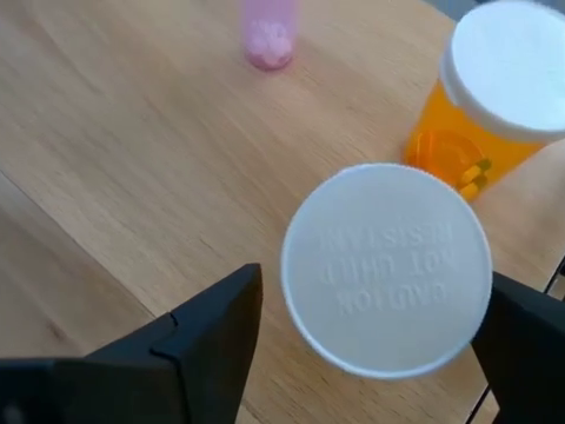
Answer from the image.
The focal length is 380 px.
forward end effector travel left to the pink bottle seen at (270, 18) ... 0.07 meters.
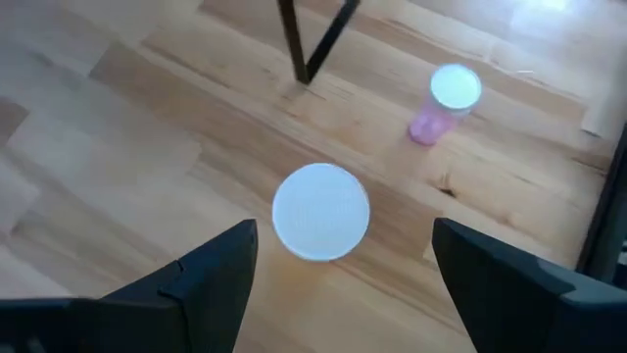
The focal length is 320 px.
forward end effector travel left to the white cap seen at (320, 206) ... 0.03 meters.
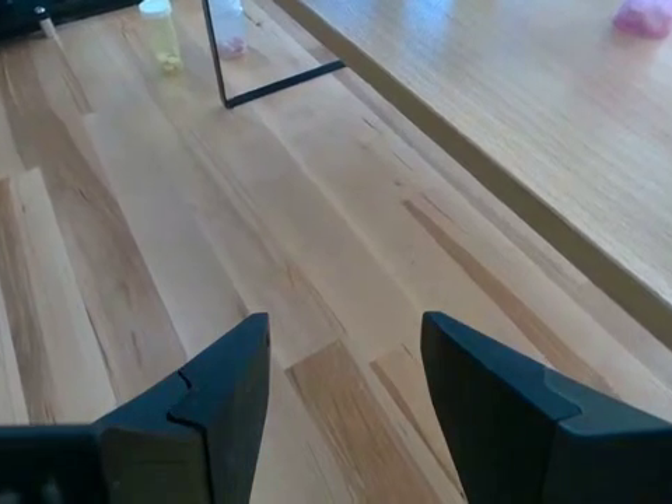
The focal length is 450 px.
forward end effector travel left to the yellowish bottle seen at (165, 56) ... 0.36 meters.
